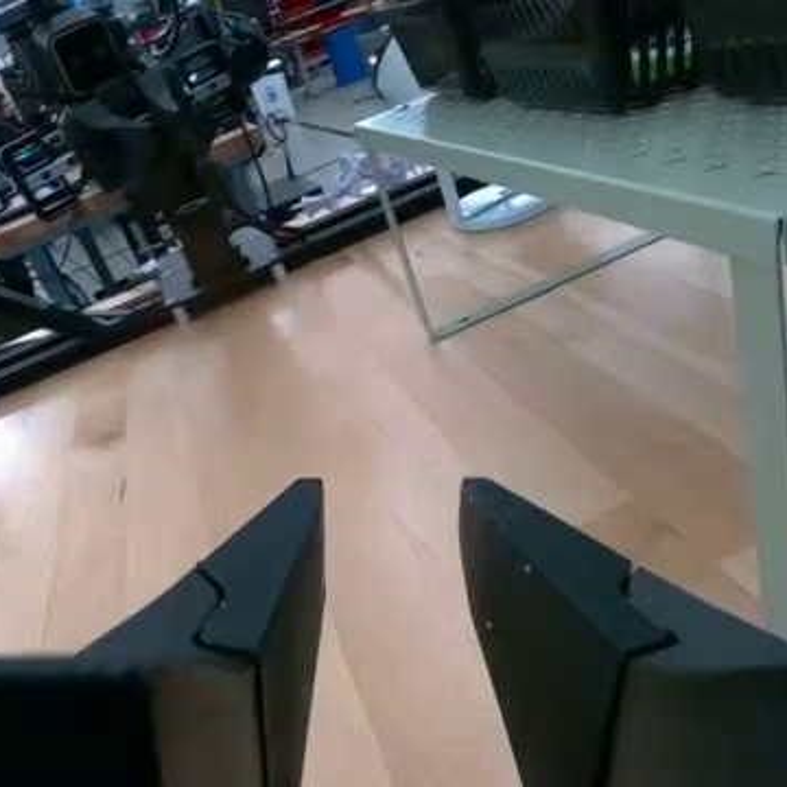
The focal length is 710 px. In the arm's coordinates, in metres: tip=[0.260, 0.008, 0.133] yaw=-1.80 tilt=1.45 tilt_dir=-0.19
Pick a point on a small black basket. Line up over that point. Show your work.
Small black basket: at (436, 36)
Going straight down, the gripper lands: below the image
Offset right in the image ≈ 0.059 m
Offset up in the image ≈ 0.311 m
Image right, in the arm's axes = (cos(yaw), sin(yaw)) = (cos(-1.80), sin(-1.80)) = (-0.227, -0.974)
Image up, in the arm's axes = (-sin(yaw), cos(yaw)) = (0.974, -0.227)
Move = offset right × image right + offset up × image up = 0.059 × (-0.227, -0.974) + 0.311 × (0.974, -0.227) = (0.290, -0.128) m
New position = tip + move = (0.260, 0.008) + (0.290, -0.128) = (0.550, -0.120) m
Distance to move = √(0.290² + (-0.128)²) = 0.317 m
Lined up already (within 0.02 m)? 0.317 ≥ 0.02, so no
